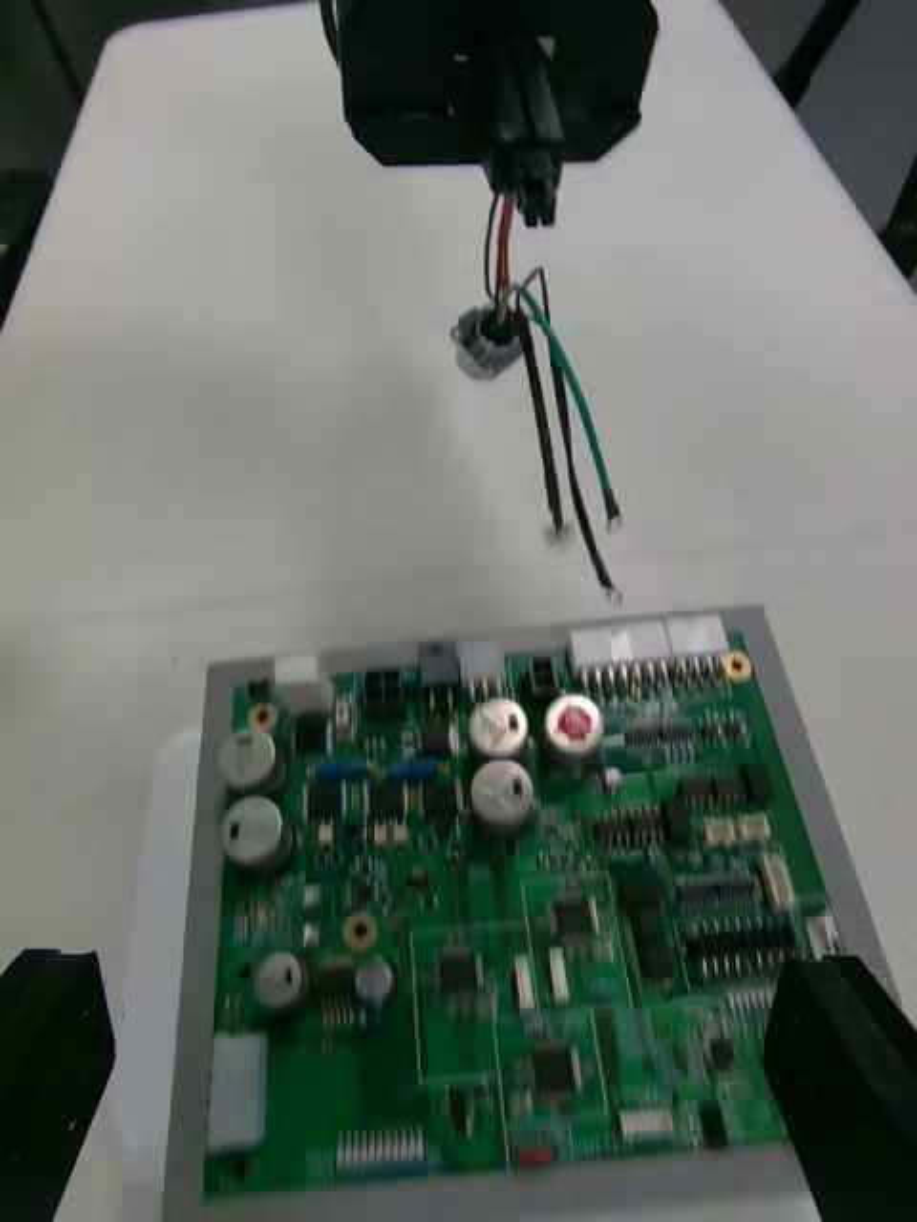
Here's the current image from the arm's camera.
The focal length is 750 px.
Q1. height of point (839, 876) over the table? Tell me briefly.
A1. Its height is 14.5 cm.

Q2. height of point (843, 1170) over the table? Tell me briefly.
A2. Its height is 25.7 cm.

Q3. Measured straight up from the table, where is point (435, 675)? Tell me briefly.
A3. Its height is 15.6 cm.

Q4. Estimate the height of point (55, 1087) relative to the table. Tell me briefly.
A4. It's 27.2 cm up.

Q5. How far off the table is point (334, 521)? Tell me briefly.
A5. Its height is 0.0 cm.

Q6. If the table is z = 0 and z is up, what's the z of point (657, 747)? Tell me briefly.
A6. Its height is 14.4 cm.

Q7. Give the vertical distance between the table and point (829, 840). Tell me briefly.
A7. Its height is 14.5 cm.

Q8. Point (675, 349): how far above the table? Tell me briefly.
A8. It's 0.0 cm up.

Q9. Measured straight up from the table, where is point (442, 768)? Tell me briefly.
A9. It's 14.5 cm up.

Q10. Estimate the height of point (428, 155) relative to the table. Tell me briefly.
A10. Its height is 20.7 cm.

